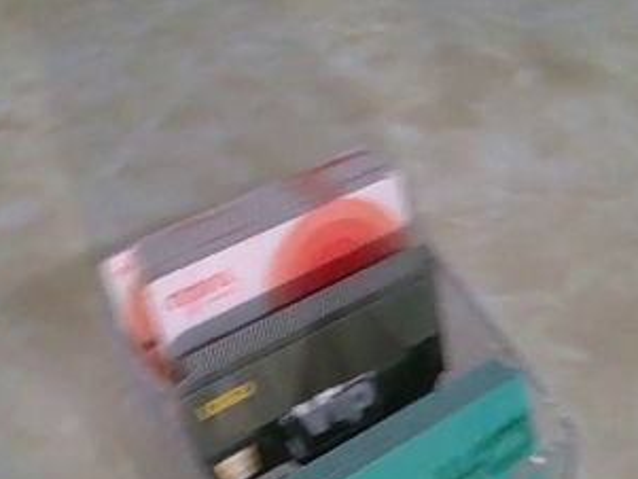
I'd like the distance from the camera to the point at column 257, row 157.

37.3 cm

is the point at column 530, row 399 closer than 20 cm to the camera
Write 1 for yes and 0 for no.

0

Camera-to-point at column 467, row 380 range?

24.3 cm

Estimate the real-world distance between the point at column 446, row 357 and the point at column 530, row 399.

2.8 cm

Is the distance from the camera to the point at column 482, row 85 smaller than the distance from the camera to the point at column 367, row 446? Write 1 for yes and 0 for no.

0

